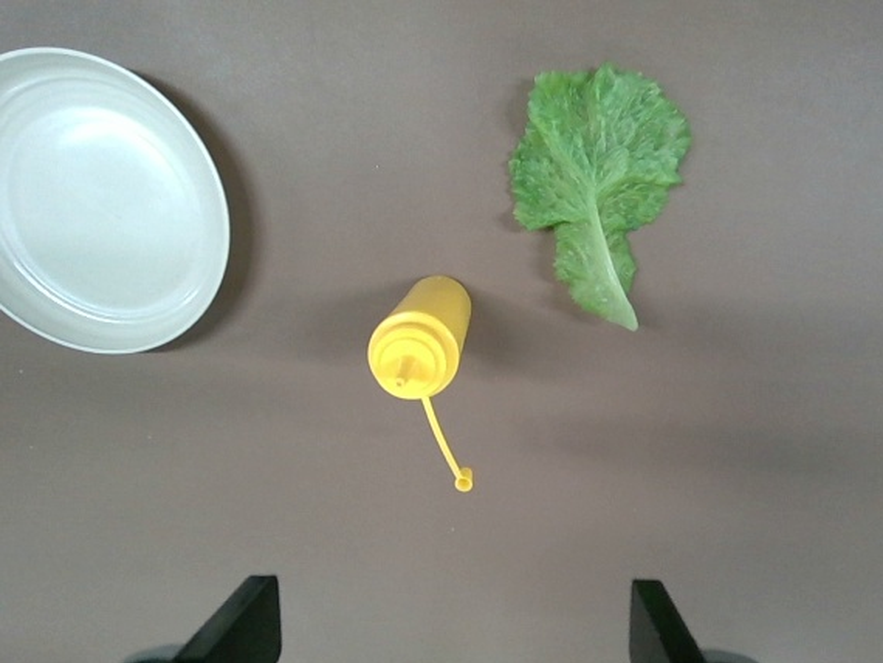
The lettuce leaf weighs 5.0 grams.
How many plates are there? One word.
One
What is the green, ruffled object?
A lettuce leaf
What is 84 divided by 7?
84 divided by 7 is 12.
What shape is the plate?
The plate is round.
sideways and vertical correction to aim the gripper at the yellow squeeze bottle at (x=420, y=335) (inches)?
1.1 in to the left; 2.5 in up.
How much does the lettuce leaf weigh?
The lettuce leaf weighs 5.0 grams.
